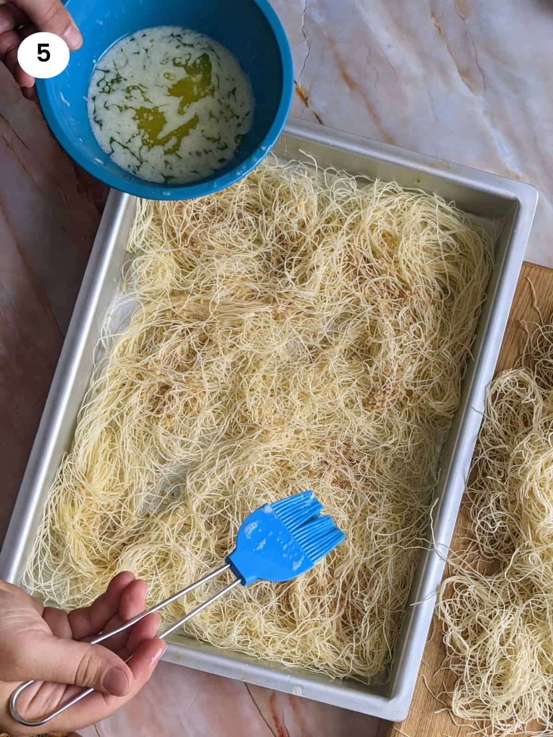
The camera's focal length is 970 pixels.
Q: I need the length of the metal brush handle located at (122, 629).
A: approx. 137 mm
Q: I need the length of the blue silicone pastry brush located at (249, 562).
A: approx. 229 mm
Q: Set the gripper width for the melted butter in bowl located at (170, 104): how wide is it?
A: approx. 95 mm
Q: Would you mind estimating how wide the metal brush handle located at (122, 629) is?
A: approx. 17 mm
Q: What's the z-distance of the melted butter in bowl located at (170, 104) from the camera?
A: approx. 588 mm
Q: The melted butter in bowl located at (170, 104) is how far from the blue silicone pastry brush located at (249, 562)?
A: approx. 282 mm
